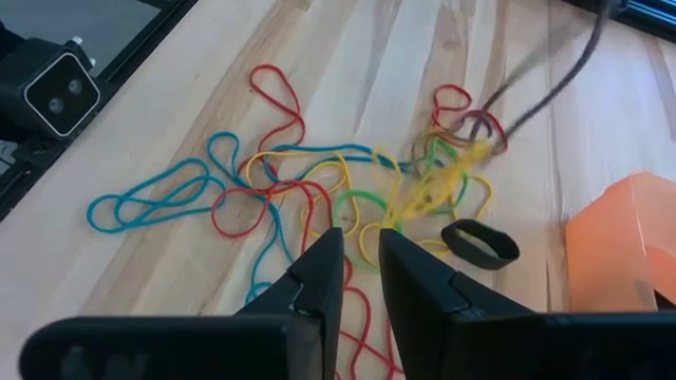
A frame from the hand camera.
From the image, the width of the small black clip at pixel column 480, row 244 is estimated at 2.9cm.
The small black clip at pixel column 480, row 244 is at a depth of 24.9cm.
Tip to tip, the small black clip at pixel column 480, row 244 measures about 5.3cm.
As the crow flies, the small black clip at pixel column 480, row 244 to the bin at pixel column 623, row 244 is 8.8cm.
